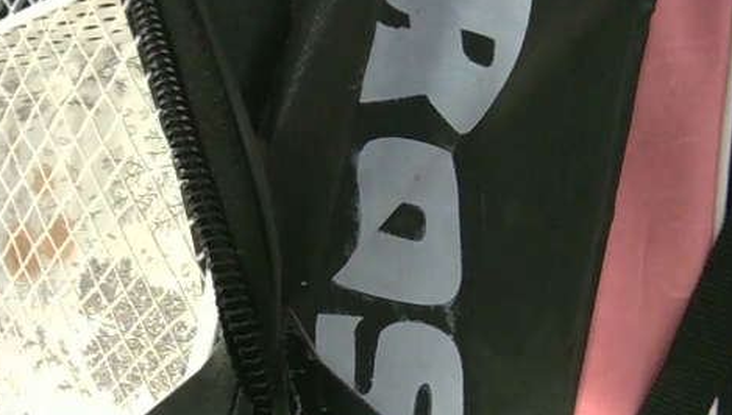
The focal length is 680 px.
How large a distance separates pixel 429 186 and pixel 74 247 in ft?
0.812

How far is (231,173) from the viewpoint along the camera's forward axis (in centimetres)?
10.5

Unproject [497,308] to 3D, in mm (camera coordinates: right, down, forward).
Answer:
(48, 38, 259)

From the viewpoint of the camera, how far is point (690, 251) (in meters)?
0.245

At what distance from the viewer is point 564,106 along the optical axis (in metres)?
0.255

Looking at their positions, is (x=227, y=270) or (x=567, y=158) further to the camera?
(x=567, y=158)

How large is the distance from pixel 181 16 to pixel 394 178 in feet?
0.517

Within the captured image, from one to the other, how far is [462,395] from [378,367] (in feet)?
0.108

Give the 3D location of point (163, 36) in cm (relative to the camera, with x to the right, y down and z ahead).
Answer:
(-3.2, -2.7, 10.5)

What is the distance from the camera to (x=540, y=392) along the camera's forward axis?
0.259m

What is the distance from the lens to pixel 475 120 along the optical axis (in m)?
0.257

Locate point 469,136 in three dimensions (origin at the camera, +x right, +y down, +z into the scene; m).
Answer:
(0.036, -0.026, 0.257)

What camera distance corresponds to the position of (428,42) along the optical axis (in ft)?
0.832

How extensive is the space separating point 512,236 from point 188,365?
196 mm

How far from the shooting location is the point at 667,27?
0.803 feet

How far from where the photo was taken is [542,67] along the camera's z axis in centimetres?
25.4

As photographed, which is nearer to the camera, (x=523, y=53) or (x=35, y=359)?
(x=523, y=53)

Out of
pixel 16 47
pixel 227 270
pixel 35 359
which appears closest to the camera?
pixel 227 270

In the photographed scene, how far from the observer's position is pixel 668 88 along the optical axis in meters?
0.245

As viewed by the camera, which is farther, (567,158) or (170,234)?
(170,234)

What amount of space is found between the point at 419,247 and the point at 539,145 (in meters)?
0.057

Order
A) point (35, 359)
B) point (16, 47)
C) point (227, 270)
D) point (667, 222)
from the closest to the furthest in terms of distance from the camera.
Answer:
point (227, 270)
point (667, 222)
point (16, 47)
point (35, 359)

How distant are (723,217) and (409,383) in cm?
12.0
